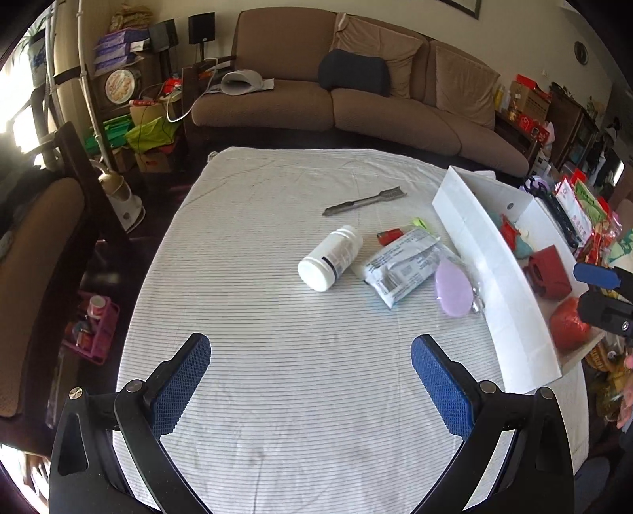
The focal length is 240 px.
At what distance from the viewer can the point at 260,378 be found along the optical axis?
0.240m

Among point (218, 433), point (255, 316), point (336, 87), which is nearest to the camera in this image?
point (218, 433)

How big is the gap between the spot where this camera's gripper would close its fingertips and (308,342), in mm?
152

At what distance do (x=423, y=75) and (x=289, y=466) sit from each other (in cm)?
181.3

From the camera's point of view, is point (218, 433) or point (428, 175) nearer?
point (218, 433)

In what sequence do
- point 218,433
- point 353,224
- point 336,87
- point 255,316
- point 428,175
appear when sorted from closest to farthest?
1. point 218,433
2. point 255,316
3. point 353,224
4. point 428,175
5. point 336,87

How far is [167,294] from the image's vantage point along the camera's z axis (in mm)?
285

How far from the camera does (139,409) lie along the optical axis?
0.052 metres

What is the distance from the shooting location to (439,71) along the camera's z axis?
1.009m

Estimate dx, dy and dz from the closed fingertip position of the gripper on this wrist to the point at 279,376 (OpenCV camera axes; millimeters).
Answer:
(-34, 89, 113)

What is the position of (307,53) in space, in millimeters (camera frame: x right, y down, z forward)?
(-21, -1175, 992)

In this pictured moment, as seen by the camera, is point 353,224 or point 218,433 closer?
point 218,433

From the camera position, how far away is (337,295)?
31.3 centimetres

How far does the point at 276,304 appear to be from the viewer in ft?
0.977

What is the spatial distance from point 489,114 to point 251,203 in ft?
5.747

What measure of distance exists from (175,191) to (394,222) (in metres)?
1.049

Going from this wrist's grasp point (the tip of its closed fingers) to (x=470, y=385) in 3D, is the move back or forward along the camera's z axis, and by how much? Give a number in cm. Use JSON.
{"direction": "back", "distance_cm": 6.5}

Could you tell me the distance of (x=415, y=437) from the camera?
20.6 centimetres

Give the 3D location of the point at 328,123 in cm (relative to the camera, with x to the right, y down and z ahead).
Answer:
(6.8, -57.0, 87.8)

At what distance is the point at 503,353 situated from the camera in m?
0.242

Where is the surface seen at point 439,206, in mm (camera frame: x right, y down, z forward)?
(256, -113, 429)

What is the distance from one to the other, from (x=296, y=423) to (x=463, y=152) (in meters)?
1.273

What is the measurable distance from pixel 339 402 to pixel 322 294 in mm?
138

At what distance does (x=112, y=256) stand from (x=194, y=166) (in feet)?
1.915

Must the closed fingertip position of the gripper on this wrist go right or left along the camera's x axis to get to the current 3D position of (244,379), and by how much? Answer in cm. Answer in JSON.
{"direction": "left", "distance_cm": 7.3}

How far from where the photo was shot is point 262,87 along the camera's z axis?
2.830 feet

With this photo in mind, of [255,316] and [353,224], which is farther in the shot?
[353,224]
